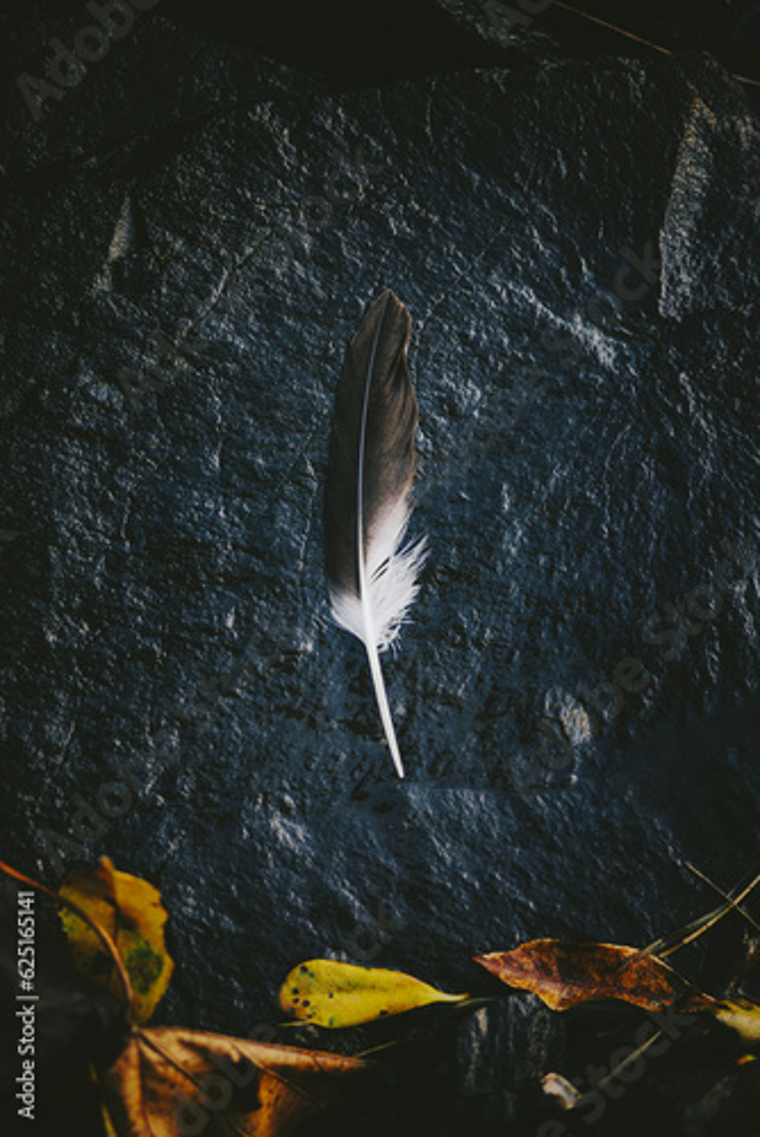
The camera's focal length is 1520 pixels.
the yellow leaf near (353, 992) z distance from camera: 15.4 inches.
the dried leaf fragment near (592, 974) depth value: 15.7 inches.
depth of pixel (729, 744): 16.7 inches.
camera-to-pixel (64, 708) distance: 16.0 inches.
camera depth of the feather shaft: 16.7 inches.
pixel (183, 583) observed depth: 16.4 inches.
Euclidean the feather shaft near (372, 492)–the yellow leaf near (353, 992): 5.3 inches.
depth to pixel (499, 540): 16.9 inches.
